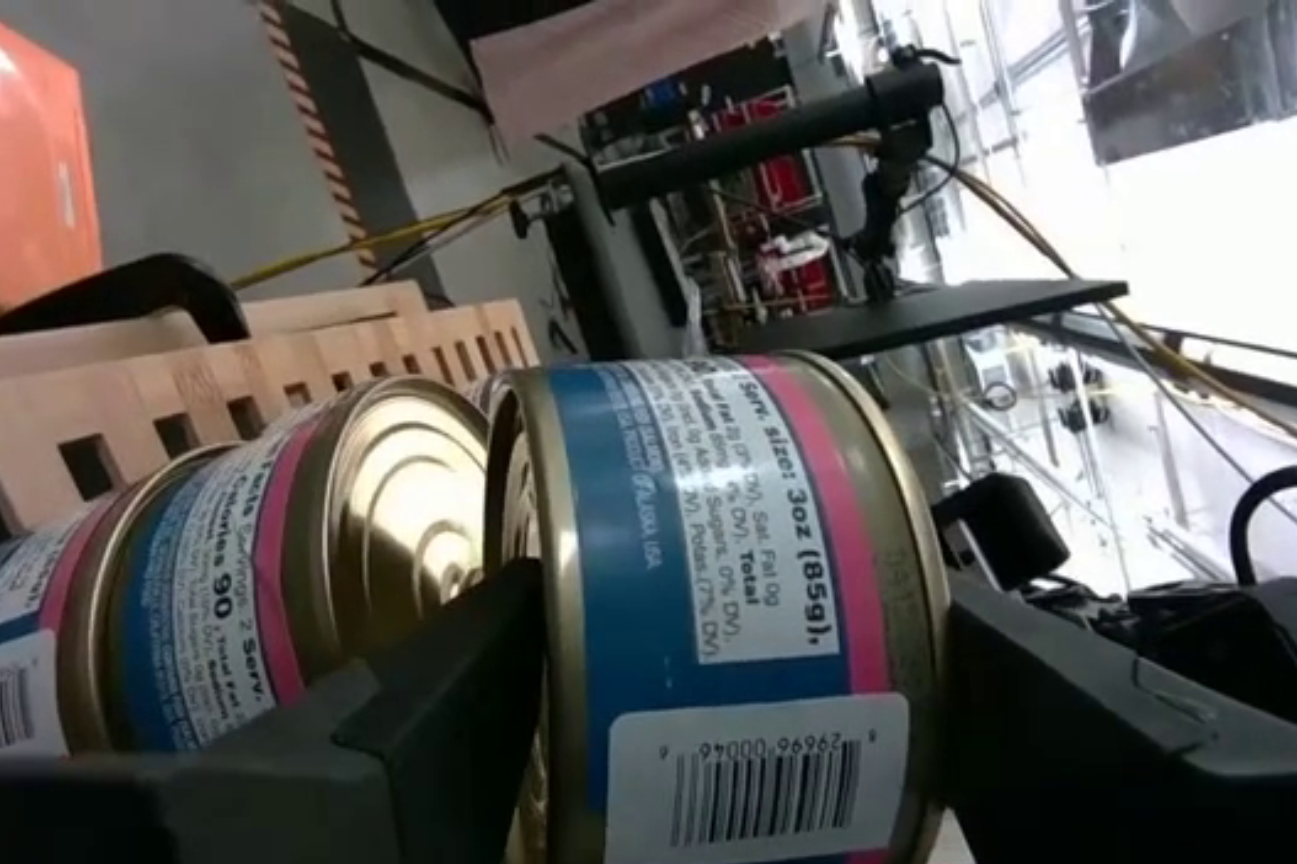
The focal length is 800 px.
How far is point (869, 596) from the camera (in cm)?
8.6
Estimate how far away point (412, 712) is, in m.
0.06
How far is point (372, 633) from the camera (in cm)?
12.0
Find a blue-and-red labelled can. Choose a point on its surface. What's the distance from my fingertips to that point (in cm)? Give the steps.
Where the fingertips would meet: pixel (725, 590), depth ≈ 11.0 cm
Blue-and-red labelled can: pixel (707, 493), depth ≈ 8.8 cm
Forward = object depth − fingertip depth = 8.8 − 11.0 = -2.2 cm
Right of the fingertips ≈ -0.4 cm
Down from the fingertips ≈ -1.4 cm
Total distance = √(forward² + right² + down²) = √((-2.2)² + (-0.4)² + (-1.4)²) = 2.6 cm
